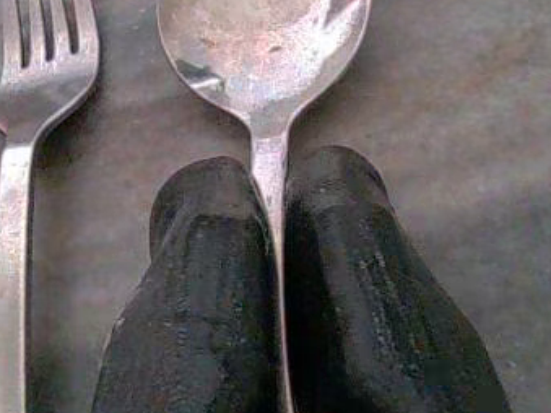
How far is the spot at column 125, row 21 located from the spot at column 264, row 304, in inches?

roughly 3.5in

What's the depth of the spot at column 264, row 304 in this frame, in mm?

roughly 71mm

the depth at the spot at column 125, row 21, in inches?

roughly 5.5in

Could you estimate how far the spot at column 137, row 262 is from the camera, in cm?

roughly 10.9cm

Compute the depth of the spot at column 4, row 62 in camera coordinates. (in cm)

roughly 14.0cm

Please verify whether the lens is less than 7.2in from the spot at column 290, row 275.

yes

